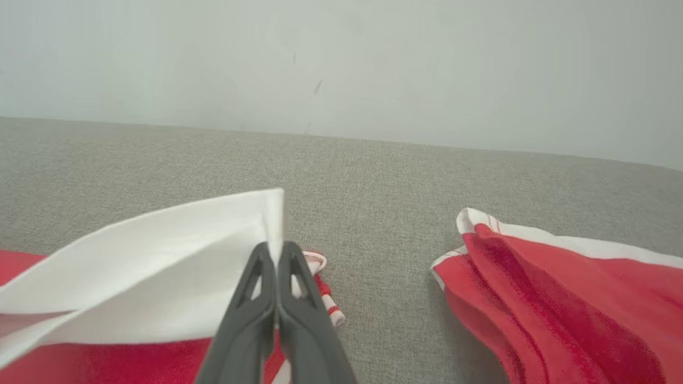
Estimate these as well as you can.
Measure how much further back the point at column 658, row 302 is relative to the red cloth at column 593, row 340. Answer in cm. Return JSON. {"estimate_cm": 5.9}
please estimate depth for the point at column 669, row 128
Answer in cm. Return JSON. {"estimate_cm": 49.8}
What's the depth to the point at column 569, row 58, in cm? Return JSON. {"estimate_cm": 46.5}
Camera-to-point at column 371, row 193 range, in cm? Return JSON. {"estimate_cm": 29.0}
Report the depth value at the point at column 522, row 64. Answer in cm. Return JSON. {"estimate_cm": 47.3}
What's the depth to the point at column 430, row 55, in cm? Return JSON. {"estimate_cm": 47.5}
